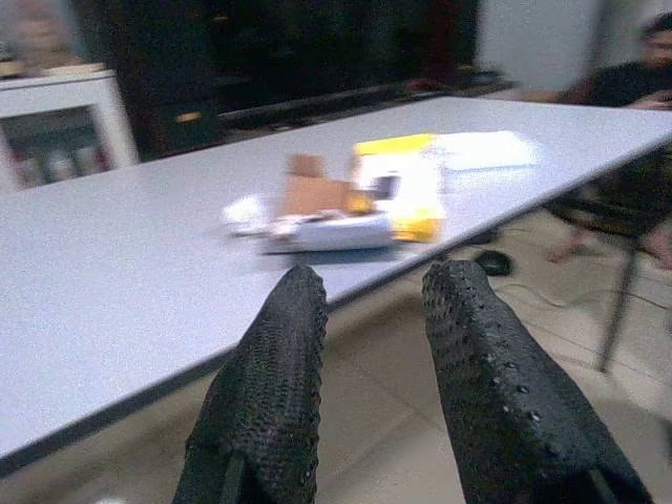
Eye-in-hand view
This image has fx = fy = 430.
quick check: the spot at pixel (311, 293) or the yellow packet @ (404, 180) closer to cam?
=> The spot at pixel (311, 293) is closer.
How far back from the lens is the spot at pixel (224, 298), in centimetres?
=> Close to 37.7 centimetres.
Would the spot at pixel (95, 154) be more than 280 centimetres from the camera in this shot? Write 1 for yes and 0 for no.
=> 0
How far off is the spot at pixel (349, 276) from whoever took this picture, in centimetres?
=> That's 39.4 centimetres.
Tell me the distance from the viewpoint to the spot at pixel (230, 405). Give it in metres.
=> The depth is 0.059 metres.
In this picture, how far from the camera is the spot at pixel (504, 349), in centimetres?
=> Depth: 6.5 centimetres.
